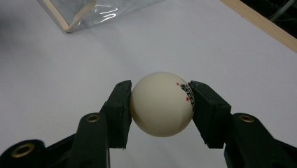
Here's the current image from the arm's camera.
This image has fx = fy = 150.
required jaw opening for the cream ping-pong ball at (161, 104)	3.5cm
